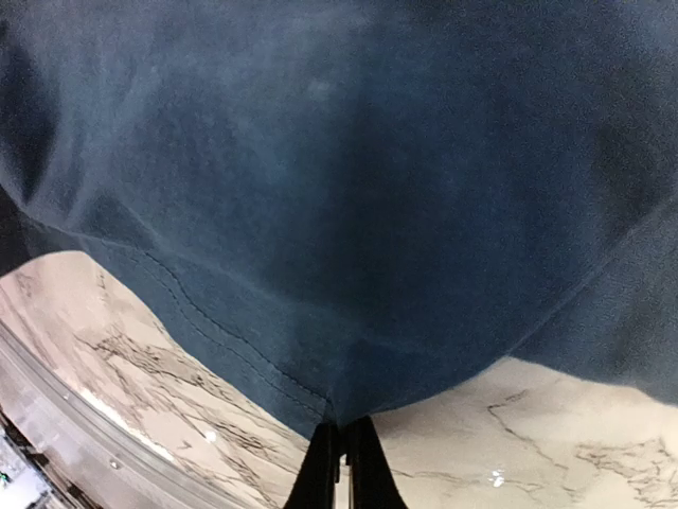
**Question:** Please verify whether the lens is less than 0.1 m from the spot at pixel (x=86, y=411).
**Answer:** no

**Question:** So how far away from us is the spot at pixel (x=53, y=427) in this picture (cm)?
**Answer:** 28.9 cm

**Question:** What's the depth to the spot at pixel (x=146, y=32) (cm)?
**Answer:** 6.3 cm

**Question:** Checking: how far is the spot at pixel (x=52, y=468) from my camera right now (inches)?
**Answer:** 20.3 in

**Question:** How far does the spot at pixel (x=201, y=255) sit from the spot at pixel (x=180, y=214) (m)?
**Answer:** 0.011 m

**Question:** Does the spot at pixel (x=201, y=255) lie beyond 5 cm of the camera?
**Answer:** yes

